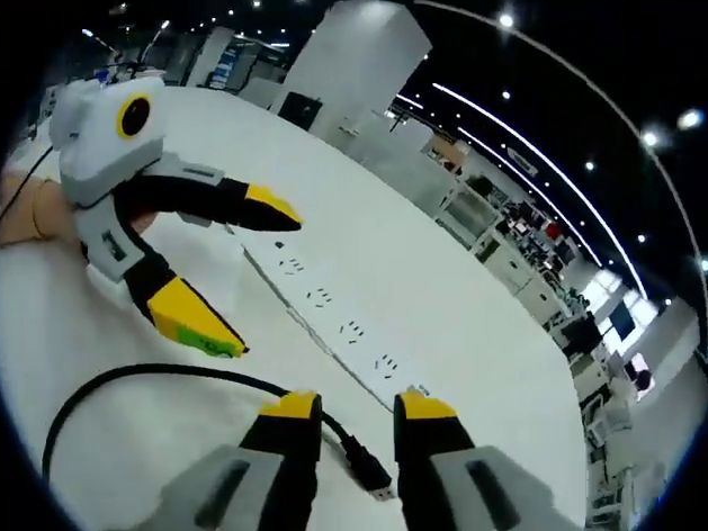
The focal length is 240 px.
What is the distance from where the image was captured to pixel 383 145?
2.694 ft

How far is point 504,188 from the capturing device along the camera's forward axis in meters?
4.61

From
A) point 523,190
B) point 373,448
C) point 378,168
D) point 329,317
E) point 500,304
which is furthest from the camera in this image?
point 523,190

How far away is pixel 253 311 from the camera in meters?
0.17

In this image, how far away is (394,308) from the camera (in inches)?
10.00

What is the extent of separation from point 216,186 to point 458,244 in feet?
2.06

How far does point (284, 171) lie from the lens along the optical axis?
39.4 centimetres

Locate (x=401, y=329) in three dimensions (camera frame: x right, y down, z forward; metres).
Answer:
(0.049, 0.065, 0.234)

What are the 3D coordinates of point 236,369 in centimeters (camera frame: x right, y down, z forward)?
(-7.4, 6.5, 12.7)

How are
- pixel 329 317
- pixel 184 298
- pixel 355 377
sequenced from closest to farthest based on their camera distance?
pixel 184 298 → pixel 355 377 → pixel 329 317

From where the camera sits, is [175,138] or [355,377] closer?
[355,377]

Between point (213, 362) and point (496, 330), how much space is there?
41.4 centimetres

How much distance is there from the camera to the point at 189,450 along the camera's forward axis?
7.3 centimetres

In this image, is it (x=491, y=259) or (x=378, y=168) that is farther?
(x=491, y=259)

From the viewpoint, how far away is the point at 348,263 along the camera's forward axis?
275 mm

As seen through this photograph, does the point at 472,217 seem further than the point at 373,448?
Yes

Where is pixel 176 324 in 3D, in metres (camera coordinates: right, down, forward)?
(-0.080, 0.025, 0.082)

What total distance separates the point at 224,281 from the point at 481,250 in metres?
2.11

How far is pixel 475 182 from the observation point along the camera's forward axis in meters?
2.32

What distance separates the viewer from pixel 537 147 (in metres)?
3.00

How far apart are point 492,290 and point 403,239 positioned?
0.27 m

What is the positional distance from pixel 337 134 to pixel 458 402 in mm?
2787

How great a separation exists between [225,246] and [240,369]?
11.5cm
